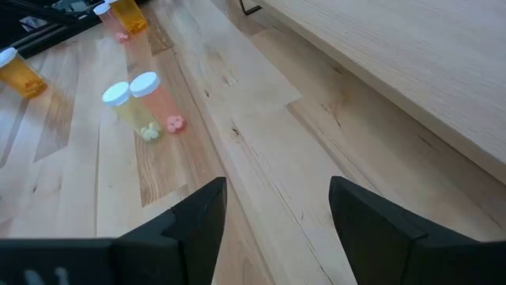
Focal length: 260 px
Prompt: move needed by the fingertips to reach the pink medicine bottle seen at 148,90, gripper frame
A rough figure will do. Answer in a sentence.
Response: The gripper-frame move from the fingertips to the pink medicine bottle seen at 148,90 is 106 mm to the left, 20 mm up and 129 mm forward.

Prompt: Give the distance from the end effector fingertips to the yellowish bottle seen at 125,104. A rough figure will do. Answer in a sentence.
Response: The gap between the jaw tips and the yellowish bottle seen at 125,104 is about 189 mm.

